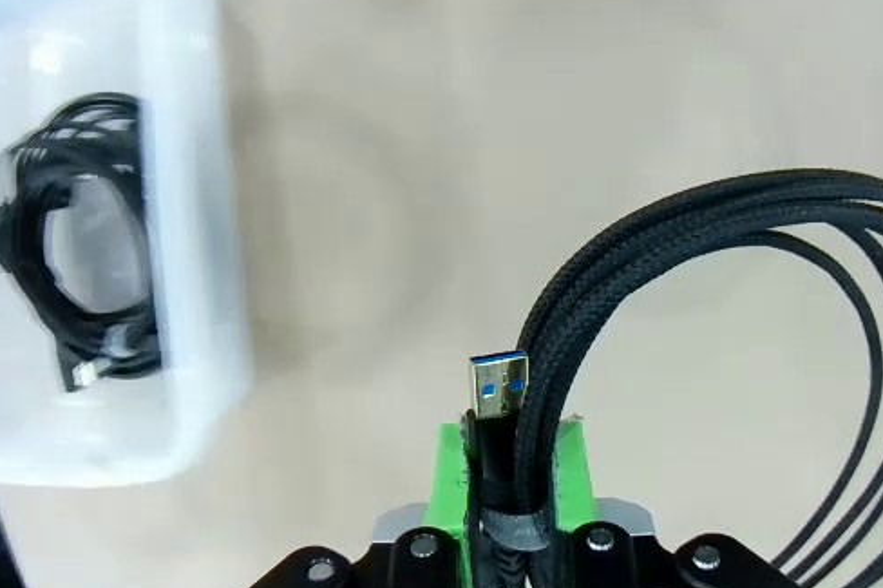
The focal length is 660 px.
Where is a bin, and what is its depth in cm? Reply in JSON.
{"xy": [174, 94], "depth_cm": 28.2}
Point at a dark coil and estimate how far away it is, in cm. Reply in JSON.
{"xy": [71, 248], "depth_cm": 38.2}
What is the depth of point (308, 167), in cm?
37.7
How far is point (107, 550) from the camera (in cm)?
40.4
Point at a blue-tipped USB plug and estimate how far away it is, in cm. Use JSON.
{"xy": [498, 384], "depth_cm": 13.7}
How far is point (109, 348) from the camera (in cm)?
33.4
